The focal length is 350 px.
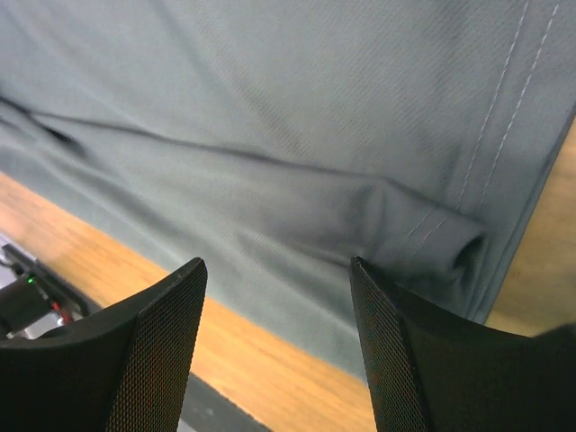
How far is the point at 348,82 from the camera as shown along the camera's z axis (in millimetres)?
124

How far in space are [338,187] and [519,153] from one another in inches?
2.50

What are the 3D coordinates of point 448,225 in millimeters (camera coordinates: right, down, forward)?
(56, 3, 125)

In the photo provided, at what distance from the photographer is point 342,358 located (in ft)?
0.64

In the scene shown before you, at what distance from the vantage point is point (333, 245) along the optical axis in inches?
6.37

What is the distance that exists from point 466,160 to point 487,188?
0.01 metres

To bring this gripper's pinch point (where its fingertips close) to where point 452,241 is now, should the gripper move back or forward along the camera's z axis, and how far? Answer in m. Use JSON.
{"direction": "back", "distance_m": 0.024}

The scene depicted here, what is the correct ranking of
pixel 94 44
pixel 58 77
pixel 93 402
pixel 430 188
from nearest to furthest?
pixel 93 402 < pixel 430 188 < pixel 94 44 < pixel 58 77

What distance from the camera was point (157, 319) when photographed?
97 millimetres

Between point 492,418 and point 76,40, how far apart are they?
0.793ft

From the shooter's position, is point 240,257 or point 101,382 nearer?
point 101,382

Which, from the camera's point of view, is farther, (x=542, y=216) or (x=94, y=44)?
(x=94, y=44)

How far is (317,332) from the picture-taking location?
195 mm

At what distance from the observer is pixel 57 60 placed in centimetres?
21.4

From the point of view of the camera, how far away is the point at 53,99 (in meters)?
0.24

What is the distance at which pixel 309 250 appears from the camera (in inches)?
6.76

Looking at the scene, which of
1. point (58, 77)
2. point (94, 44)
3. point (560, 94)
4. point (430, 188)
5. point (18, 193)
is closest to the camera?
point (560, 94)

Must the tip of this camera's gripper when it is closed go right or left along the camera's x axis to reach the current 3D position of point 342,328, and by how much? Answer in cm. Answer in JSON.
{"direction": "right", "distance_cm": 3.3}

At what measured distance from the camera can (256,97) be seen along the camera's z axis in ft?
0.49

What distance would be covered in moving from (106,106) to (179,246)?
95 millimetres

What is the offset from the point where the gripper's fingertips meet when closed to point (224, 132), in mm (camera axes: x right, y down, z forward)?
(-25, -60, 19)

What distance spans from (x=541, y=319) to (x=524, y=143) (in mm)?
67

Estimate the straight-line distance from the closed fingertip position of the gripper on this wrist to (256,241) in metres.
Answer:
0.04

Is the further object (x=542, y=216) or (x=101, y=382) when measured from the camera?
(x=542, y=216)

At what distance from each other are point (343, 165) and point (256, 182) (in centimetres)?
4.7

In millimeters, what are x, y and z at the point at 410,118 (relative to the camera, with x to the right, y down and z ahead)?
(41, -34, 119)

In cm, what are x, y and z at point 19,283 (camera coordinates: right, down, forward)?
(-36.7, 8.8, 47.3)
